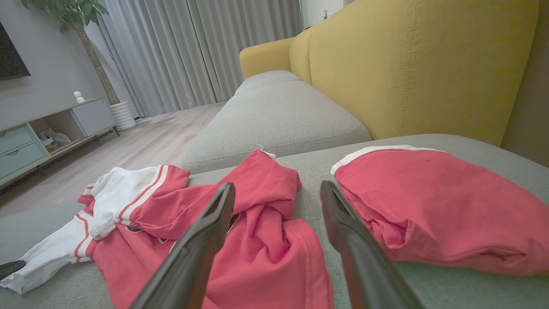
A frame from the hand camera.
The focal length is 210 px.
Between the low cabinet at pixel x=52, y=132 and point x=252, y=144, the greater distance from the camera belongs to the low cabinet at pixel x=52, y=132.
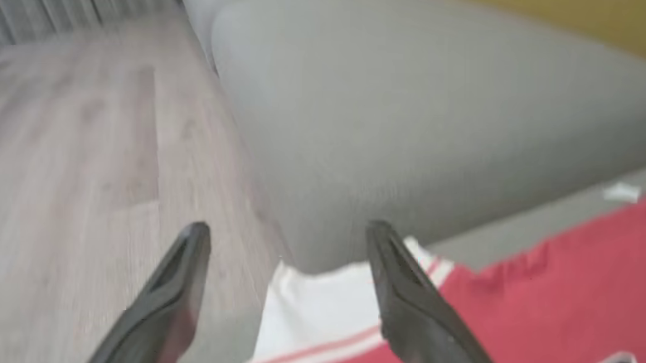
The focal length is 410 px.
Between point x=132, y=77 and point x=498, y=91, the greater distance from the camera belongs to point x=132, y=77.
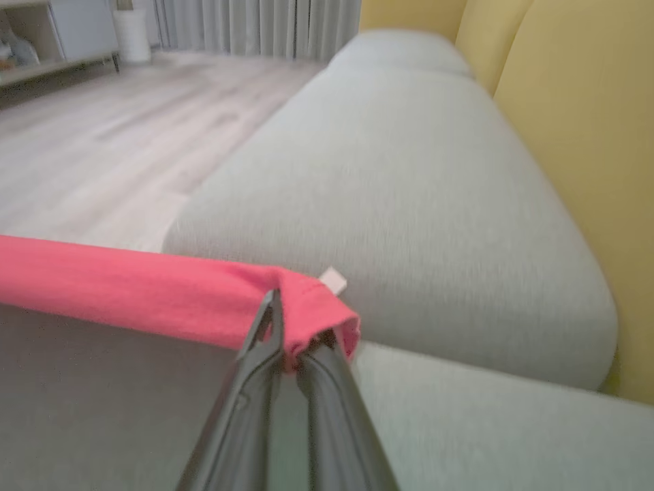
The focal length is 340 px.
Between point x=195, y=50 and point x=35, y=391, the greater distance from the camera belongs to point x=195, y=50.
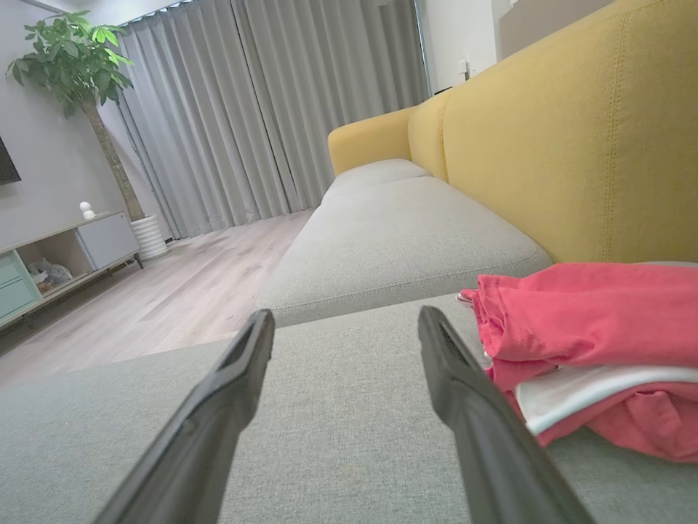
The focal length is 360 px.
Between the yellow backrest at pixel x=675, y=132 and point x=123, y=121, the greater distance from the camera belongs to point x=123, y=121.
